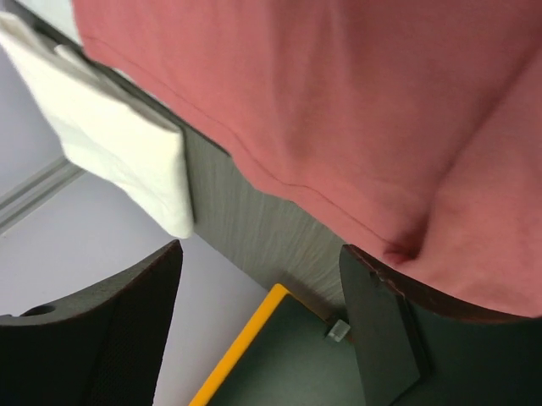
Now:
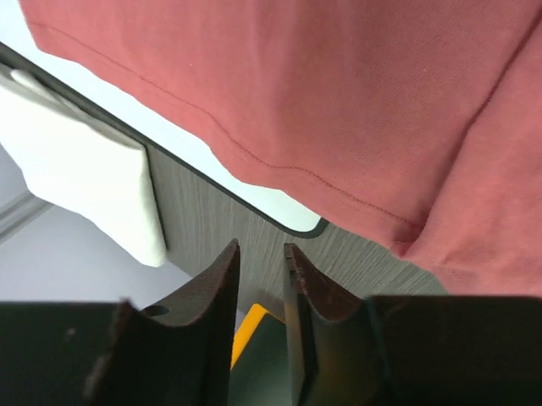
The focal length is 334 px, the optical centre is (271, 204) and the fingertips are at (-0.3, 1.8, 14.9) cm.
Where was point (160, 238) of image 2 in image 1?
[189, 212]
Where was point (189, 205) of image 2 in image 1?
[221, 188]
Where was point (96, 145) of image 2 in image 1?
[135, 125]
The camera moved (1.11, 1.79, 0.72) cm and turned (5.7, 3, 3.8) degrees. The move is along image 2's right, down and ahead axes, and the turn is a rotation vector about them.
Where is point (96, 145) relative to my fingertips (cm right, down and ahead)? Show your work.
In image 1: (135, 125)
Lens distortion: small
Without the rotation = (135, 125) rotated by (-5.7, -3, -3.8) degrees = (113, 168)
Parallax in y = 168 − 145 = 23 px
Pixels from centre = 168 − 204 = -36 px
Depth = (focal length × move down − pixels from centre × move ahead) / parallax = (334 × 1.79 − (-36) × 0.72) / 23 = (597.86 − (-25.92)) / 23 = 623.78 / 23 = 27.1 cm
Right of the camera ≈ -14.4 cm
Down from the camera ≈ -4.9 cm
Offset = (right, down, depth) − fingertips = (-14.4, -4.9, 27.1) − (-0.3, 1.8, 14.9) = (-14.1, -6.7, 12.2) cm
Would the fingertips close on that exact spot? no
